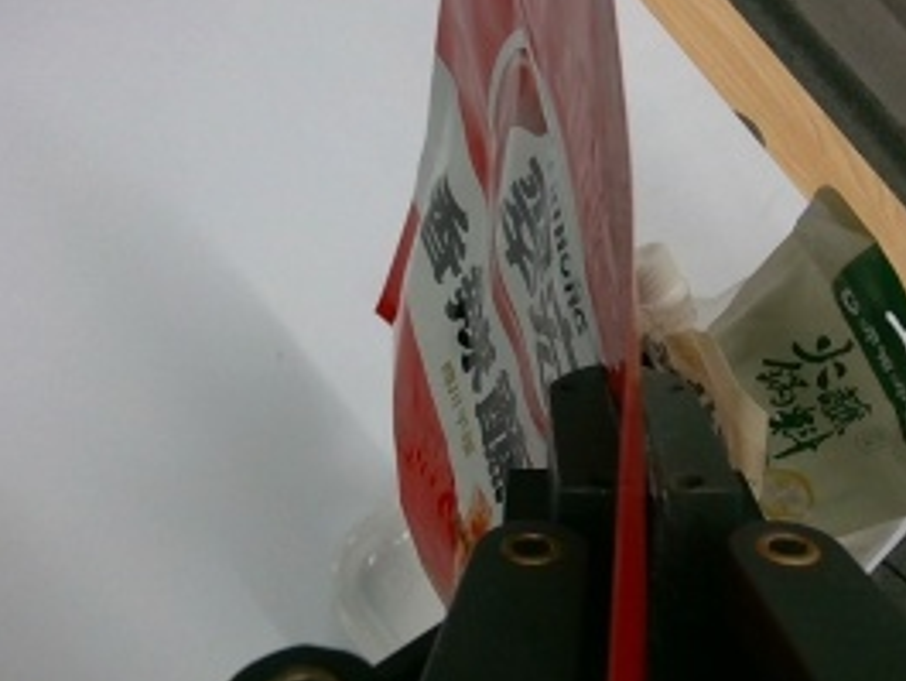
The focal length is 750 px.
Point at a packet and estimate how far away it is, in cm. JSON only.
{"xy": [880, 443], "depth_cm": 31.0}
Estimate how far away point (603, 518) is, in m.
0.08
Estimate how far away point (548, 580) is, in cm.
6.8
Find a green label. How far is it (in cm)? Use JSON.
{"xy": [890, 330], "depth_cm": 27.8}
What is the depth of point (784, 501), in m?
0.35
